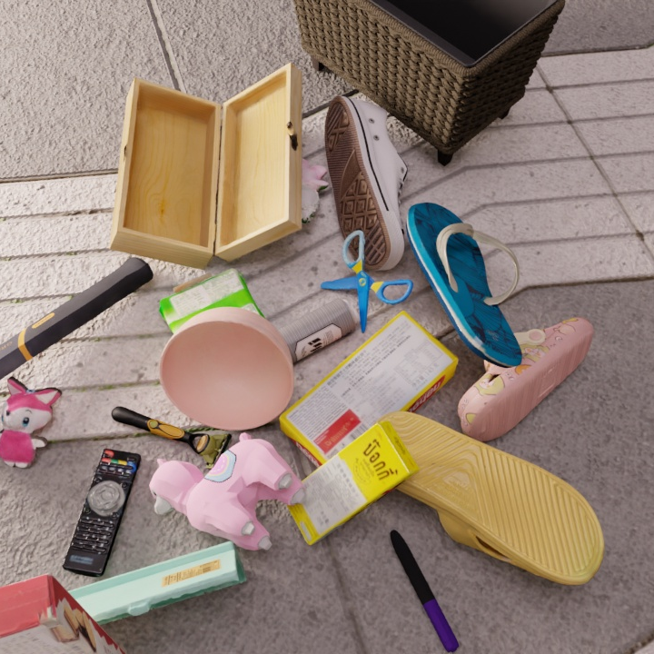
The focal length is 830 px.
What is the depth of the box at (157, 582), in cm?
80.9
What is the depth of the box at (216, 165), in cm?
106.8
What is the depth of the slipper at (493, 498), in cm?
87.0
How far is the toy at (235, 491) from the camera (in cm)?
87.7
